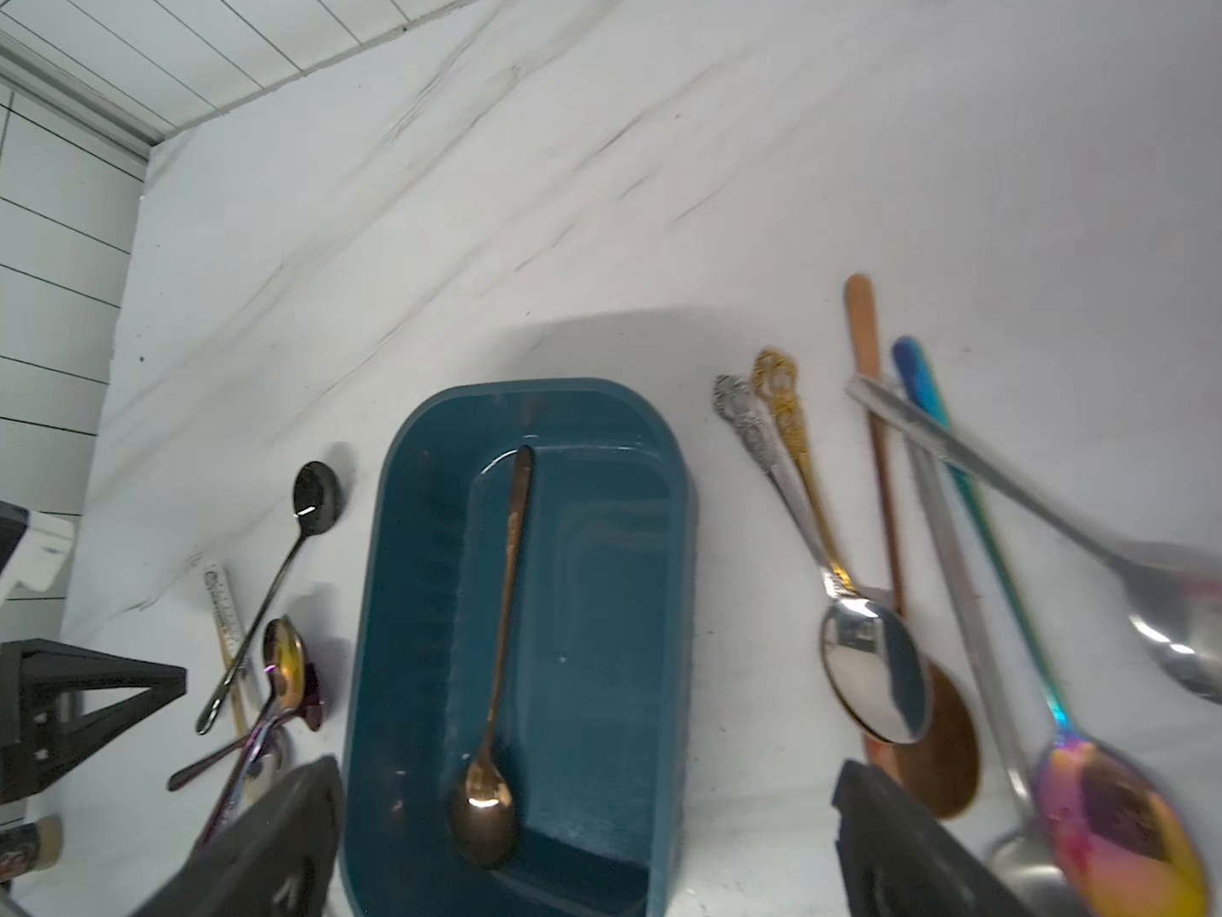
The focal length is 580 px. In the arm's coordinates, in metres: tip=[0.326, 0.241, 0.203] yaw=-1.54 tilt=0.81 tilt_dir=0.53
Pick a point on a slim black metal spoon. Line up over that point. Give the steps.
Slim black metal spoon: at (320, 498)
Going straight down, the gripper lands at: (778, 682)
Offset right in the image ~ -0.297 m
Offset up in the image ~ 0.097 m
Image right, in the arm's axes = (cos(yaw), sin(yaw)) = (cos(-1.54), sin(-1.54)) = (0.031, -1.000)
Image up, in the arm's axes = (-sin(yaw), cos(yaw)) = (1.000, 0.031)
Move = offset right * image right + offset up * image up = -0.297 * (0.031, -1.000) + 0.097 * (1.000, 0.031) = (0.088, 0.300) m
New position = tip + move = (0.326, 0.241) + (0.088, 0.300) = (0.414, 0.541) m
Length of the move = sqrt(0.088**2 + 0.300**2) = 0.313 m
Lined up before moving (within 0.02 m)? 0.313 >= 0.02, so no
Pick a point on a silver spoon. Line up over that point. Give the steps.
Silver spoon: at (1216, 630)
Going straight down, the gripper lands at: (778, 682)
Offset right in the image ~ 0.145 m
Offset up in the image ~ 0.024 m
Image right, in the arm's axes = (cos(yaw), sin(yaw)) = (cos(-1.54), sin(-1.54)) = (0.031, -1.000)
Image up, in the arm's axes = (-sin(yaw), cos(yaw)) = (1.000, 0.031)
Move = offset right * image right + offset up * image up = 0.145 * (0.031, -1.000) + 0.024 * (1.000, 0.031) = (0.028, -0.144) m
New position = tip + move = (0.326, 0.241) + (0.028, -0.144) = (0.354, 0.097) m
Length of the move = sqrt(0.028**2 + (-0.144)**2) = 0.147 m
Lined up before moving (within 0.02 m)? 0.147 >= 0.02, so no
